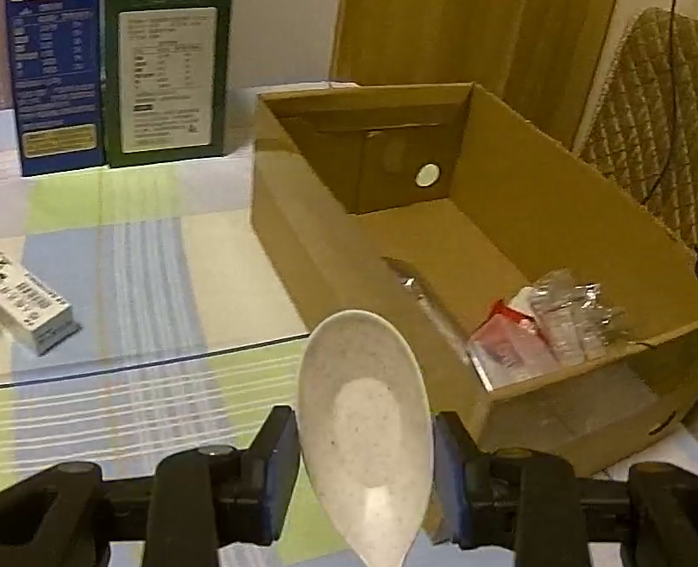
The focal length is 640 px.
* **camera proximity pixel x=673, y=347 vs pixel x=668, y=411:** pixel x=673, y=347
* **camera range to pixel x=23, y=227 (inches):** 21.1
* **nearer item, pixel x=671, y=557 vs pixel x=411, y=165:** pixel x=671, y=557
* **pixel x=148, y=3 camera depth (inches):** 21.0
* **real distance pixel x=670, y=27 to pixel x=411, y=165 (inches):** 21.6
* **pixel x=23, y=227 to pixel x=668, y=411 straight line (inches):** 21.6
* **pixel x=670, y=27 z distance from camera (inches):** 32.5
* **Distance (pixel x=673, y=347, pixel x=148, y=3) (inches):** 20.2
